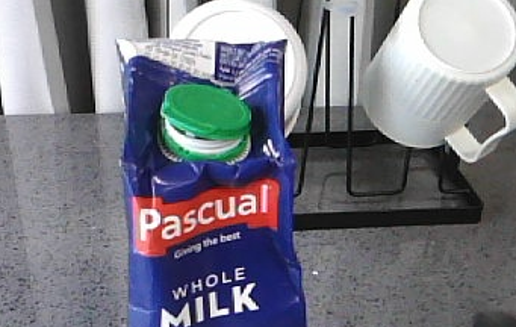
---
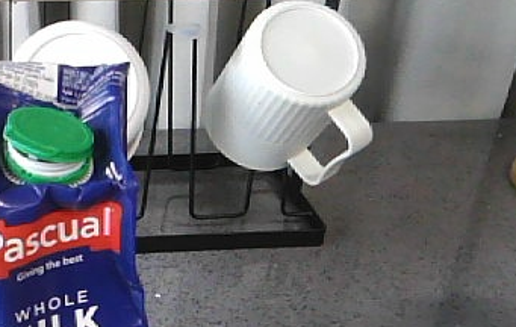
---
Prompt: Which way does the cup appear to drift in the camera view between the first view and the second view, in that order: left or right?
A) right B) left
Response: B)

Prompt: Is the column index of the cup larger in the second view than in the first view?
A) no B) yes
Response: A)

